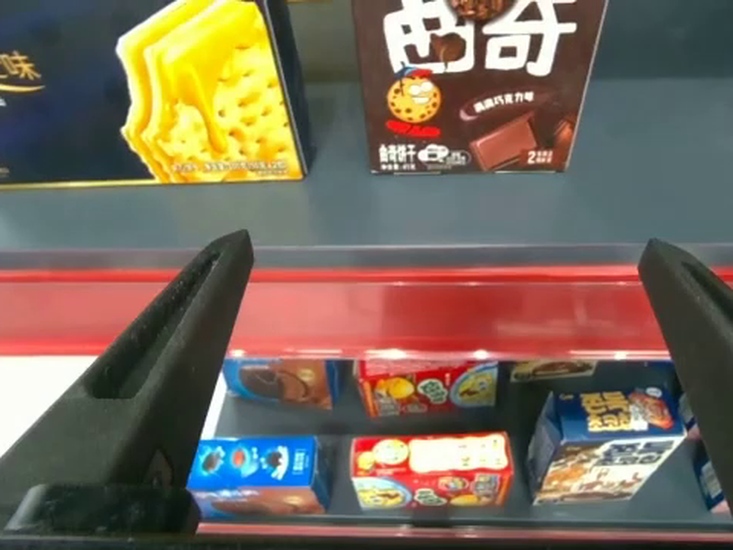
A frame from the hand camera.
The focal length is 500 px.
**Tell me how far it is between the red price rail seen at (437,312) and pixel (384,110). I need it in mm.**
About 80 millimeters

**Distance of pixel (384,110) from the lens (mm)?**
About 193 millimeters

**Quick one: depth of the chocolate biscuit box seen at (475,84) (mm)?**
About 185 millimeters

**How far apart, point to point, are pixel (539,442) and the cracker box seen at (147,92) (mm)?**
About 380 millimeters

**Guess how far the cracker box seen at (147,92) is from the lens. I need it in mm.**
About 202 millimeters

